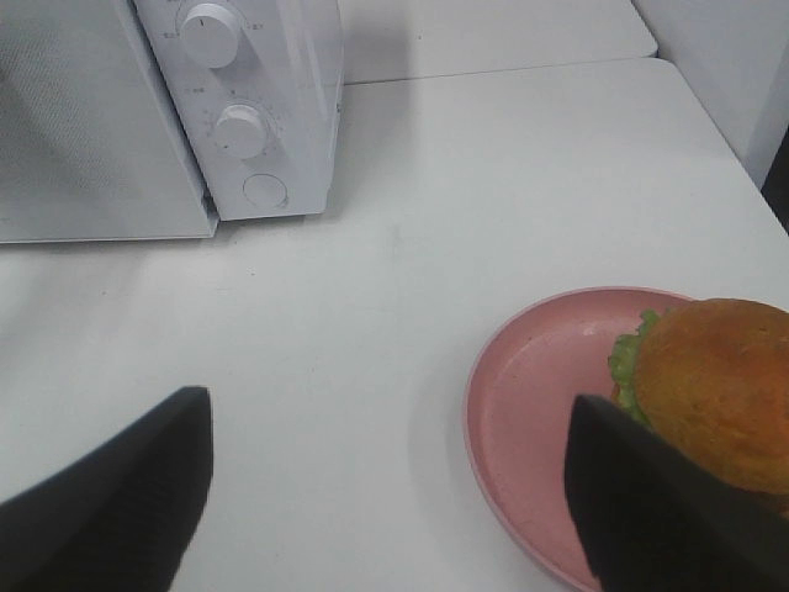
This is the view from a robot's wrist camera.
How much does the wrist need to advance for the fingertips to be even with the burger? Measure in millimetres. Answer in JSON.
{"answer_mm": 161}
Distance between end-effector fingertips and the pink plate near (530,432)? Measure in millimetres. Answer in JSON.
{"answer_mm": 283}
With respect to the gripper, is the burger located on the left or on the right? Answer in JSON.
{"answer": "right"}
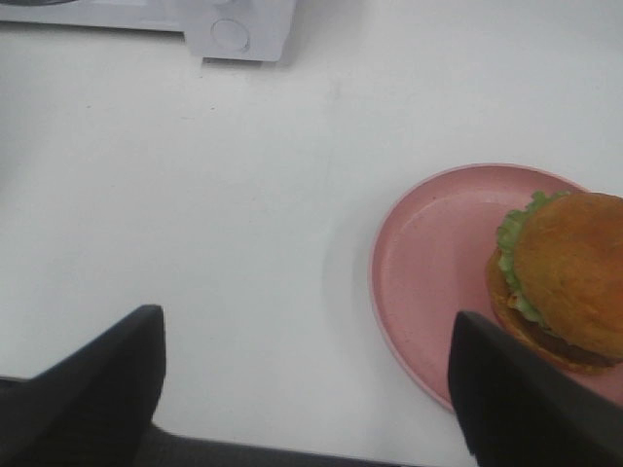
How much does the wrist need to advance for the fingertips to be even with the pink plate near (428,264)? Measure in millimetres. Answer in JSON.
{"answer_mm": 239}
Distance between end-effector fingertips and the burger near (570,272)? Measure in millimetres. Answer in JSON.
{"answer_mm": 235}
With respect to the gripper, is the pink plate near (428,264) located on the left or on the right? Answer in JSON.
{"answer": "right"}
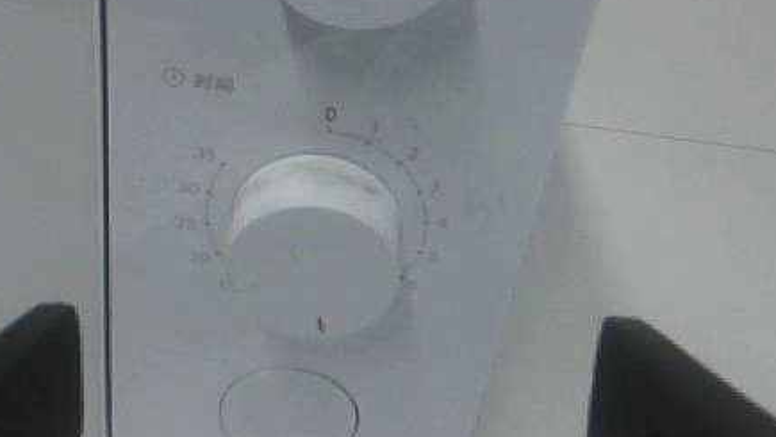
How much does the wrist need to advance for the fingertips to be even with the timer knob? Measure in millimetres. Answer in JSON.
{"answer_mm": 56}
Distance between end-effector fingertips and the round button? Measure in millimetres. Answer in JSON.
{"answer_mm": 111}
